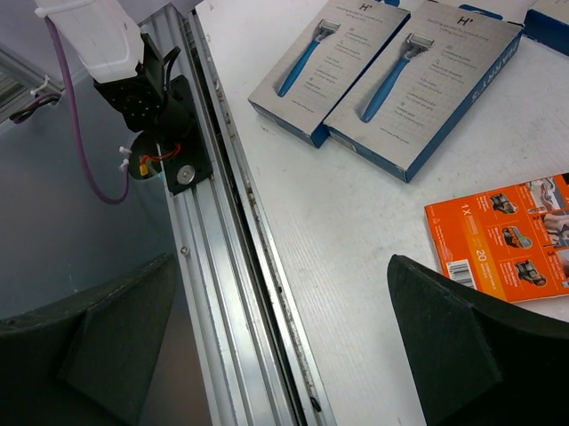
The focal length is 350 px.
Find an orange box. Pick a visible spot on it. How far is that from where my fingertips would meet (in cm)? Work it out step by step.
Where the fingertips would meet: at (275, 255), depth ≈ 14.9 cm
Orange box: at (500, 239), depth ≈ 29.7 cm
Ahead = object depth - fingertip depth = 29.7 - 14.9 = 14.8 cm
Right of the fingertips ≈ 19.0 cm
Down from the fingertips ≈ 0.5 cm
Total distance = sqrt(ahead^2 + right^2 + down^2) = sqrt(14.8^2 + 19.0^2 + 0.5^2) = 24.1 cm
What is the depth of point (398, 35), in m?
0.39
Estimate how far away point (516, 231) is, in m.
0.29
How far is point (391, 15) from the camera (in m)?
0.41
